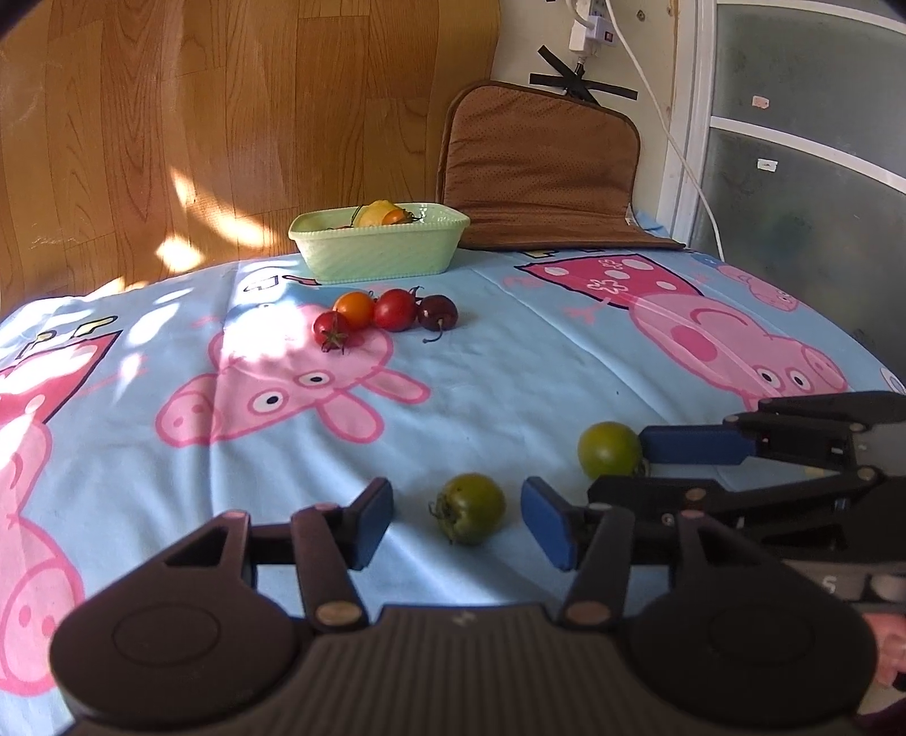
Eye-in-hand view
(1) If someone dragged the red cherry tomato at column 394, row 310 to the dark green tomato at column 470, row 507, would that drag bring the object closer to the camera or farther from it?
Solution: Closer.
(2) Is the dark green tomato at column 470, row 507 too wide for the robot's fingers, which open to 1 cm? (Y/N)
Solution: Y.
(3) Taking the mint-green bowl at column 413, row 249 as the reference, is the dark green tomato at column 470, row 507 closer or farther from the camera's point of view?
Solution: Closer.
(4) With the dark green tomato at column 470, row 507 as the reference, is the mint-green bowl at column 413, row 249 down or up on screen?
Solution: Up.
